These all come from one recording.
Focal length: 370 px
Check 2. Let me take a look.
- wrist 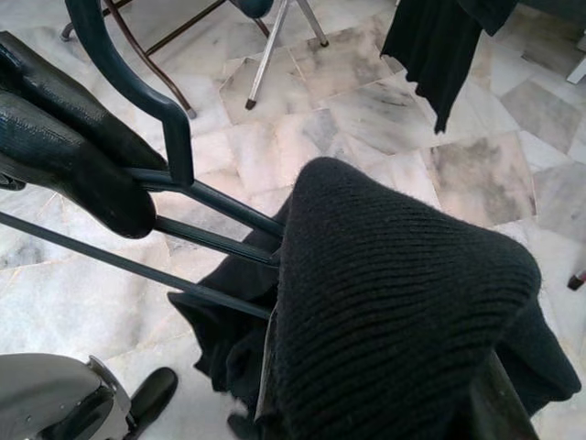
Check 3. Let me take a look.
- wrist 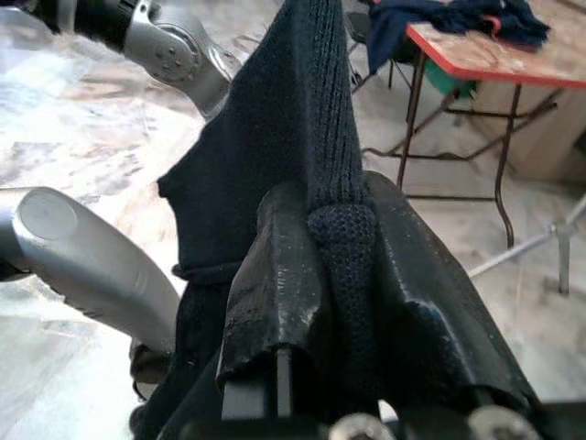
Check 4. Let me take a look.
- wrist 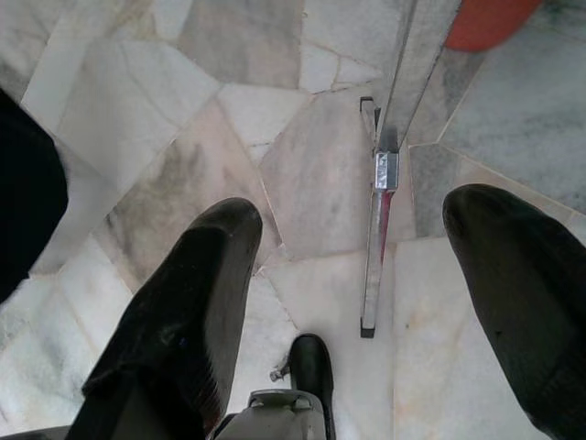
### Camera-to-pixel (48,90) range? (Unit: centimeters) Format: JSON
{"estimate_cm": 80}

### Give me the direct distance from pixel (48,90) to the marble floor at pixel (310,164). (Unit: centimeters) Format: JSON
{"estimate_cm": 61}

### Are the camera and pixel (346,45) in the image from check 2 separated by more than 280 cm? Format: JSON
{"estimate": false}

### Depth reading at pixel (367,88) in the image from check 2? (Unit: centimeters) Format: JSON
{"estimate_cm": 126}

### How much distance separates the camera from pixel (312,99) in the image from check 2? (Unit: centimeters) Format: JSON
{"estimate_cm": 121}

